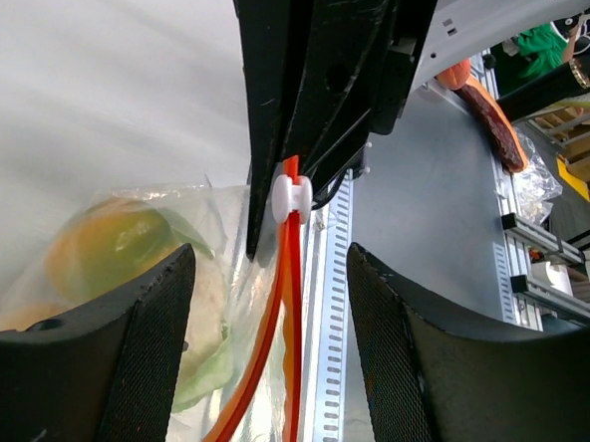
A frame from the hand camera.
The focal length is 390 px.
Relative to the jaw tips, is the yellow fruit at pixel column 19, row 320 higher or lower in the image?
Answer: Lower.
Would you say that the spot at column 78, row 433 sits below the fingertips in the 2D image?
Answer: Yes.
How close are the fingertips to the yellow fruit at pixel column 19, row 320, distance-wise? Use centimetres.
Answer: 24 centimeters.
